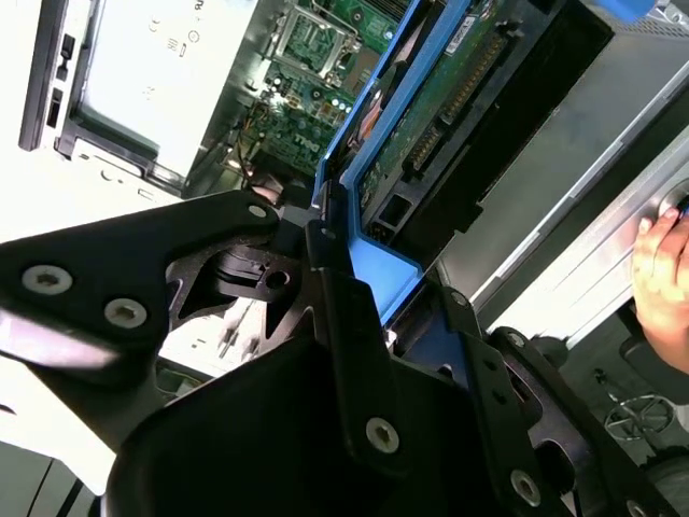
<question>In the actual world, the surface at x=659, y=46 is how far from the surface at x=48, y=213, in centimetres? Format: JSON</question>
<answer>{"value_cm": 45.1}</answer>
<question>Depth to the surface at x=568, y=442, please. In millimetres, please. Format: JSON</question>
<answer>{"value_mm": 97}</answer>
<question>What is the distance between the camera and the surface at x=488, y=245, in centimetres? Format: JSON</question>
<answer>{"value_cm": 36.6}</answer>
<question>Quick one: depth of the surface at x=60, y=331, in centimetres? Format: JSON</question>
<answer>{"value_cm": 6.1}</answer>
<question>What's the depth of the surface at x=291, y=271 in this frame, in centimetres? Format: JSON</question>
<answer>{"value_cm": 11.2}</answer>
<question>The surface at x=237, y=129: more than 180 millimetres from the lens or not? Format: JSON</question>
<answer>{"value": true}</answer>
